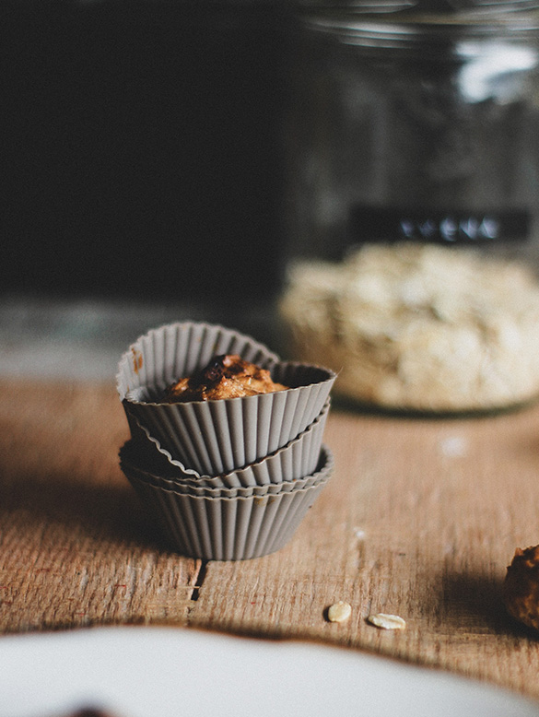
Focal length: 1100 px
How far is pixel <195, 585> from me, looking through this camera in inches? Answer: Around 13.9 inches
Need to know the nearer one: the stack of silicone baking cup or the black jar label. Answer: The stack of silicone baking cup
So how far away from us is the gray silicone cupcake liner located at <216, 419> in this picture in inches? Answer: Around 13.3 inches
For this image, is pixel <158, 119> less than 13 inches away from the camera? Return a boolean. Answer: False
Is the brown cookie piece located at <223, 382> less than 5.6 inches from the camera? Return a boolean. Answer: False
Pixel <144, 146> — depth in inches? Answer: Around 28.0 inches
Where along the depth axis is pixel <535, 575>, counting from the camera in inches? Answer: Around 12.8 inches
